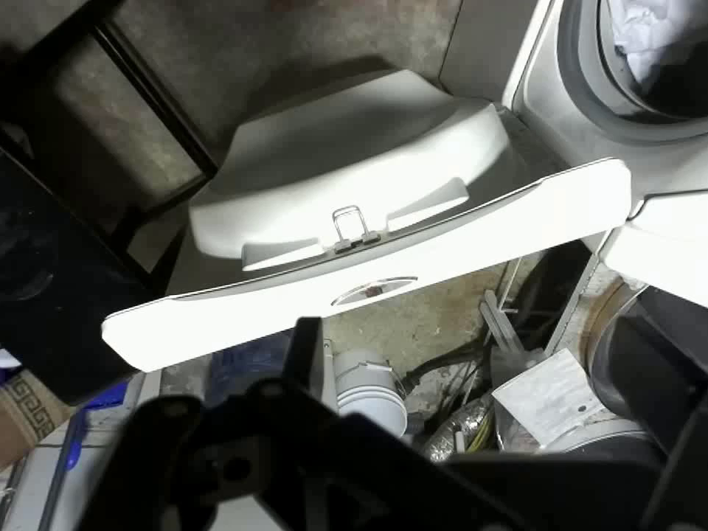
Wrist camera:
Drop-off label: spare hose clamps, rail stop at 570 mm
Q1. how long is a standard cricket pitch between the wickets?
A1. 22 yards, about 20 m

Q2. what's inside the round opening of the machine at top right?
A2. Some white cloth

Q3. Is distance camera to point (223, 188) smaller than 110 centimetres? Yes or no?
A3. yes

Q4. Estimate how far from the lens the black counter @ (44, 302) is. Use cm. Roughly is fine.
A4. 75

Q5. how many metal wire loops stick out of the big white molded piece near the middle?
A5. There is one metal wire loop.

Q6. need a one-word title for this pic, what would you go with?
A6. Clutter

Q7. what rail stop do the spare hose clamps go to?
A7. They go to the rail stop at 570 mm.

